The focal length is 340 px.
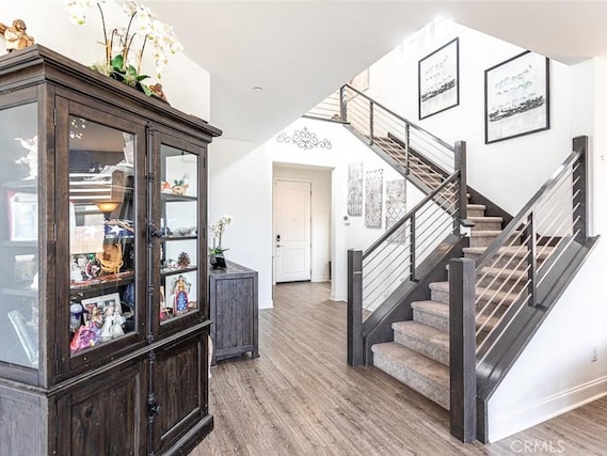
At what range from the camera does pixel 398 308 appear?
354 cm

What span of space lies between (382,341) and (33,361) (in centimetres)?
290

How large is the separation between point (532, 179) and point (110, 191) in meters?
4.18

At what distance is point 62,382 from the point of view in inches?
50.1

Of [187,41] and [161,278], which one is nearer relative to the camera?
[161,278]

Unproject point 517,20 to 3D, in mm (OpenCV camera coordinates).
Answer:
(1323, -1278, 2147)

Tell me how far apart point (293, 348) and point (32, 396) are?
2.84m

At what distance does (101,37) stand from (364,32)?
1.55 metres

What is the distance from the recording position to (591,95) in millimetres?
2785

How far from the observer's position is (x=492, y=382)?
87.9 inches

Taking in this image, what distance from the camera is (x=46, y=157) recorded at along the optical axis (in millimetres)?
1221

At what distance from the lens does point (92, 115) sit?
1.39 m

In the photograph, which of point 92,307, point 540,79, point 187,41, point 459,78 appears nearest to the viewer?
point 92,307

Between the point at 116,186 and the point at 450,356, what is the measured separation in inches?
87.6

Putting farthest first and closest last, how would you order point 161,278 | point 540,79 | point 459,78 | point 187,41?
point 459,78, point 540,79, point 187,41, point 161,278

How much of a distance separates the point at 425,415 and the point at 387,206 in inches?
126

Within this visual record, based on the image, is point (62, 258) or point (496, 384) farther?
point (496, 384)

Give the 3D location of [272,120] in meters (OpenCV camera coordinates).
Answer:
(-0.38, -1.31, 4.19)

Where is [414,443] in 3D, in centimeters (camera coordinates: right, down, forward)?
(70, 136, 219)

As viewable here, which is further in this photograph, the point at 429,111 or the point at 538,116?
the point at 429,111

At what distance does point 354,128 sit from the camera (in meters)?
6.08

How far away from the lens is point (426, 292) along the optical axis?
371 centimetres

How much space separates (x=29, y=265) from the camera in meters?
1.33
